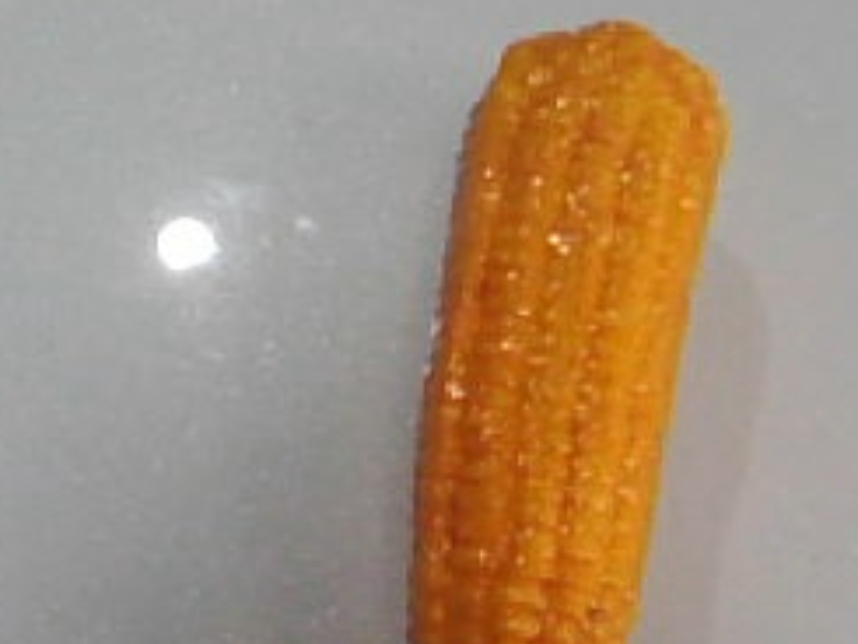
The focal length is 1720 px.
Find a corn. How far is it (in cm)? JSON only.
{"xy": [600, 131], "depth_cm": 29.4}
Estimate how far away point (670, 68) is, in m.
0.30
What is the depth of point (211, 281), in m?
0.34
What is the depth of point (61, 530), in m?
0.33
